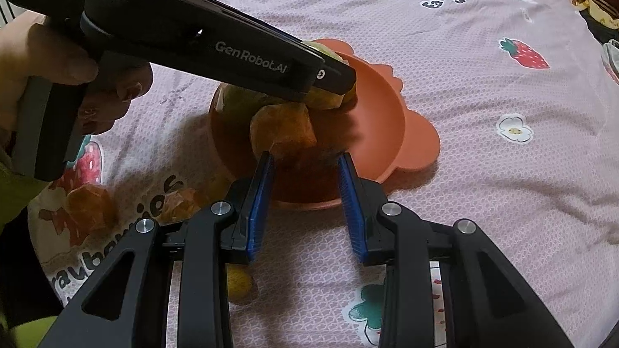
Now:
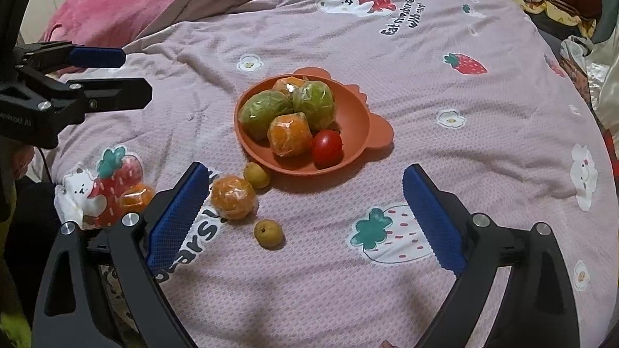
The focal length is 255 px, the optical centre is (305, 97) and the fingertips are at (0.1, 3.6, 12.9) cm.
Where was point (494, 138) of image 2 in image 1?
[565, 162]
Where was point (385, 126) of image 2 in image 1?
[427, 132]
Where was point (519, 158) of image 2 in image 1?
[587, 192]
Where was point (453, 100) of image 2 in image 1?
[518, 101]
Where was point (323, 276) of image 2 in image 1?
out of view
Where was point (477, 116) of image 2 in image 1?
[545, 127]
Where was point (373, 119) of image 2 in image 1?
[411, 121]
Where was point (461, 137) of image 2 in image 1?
[528, 158]
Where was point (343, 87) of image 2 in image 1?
[371, 67]
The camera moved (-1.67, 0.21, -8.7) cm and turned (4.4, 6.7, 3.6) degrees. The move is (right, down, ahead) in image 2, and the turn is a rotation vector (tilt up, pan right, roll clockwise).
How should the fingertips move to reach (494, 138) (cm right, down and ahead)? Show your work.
In image 1: (565, 162)
Lens distortion: too large to triangulate
Depth ≈ 21.7 cm
Right of the camera ≈ 20.4 cm
Down from the camera ≈ 4.4 cm
Offset = (right, down, depth) - fingertips = (20.4, 4.4, 21.7) - (0.1, 3.6, 12.9) = (20.3, 0.8, 8.8) cm
If I closed now, would that point be between the fingertips? no
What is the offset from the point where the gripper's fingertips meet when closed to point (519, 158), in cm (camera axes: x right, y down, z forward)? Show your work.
In image 1: (587, 192)
Lens distortion: too large to triangulate
Depth ≈ 19.4 cm
Right of the camera ≈ 22.8 cm
Down from the camera ≈ 6.5 cm
Offset = (right, down, depth) - fingertips = (22.8, 6.5, 19.4) - (0.1, 3.6, 12.9) = (22.7, 2.9, 6.5) cm
If I closed now, would that point be between the fingertips? no
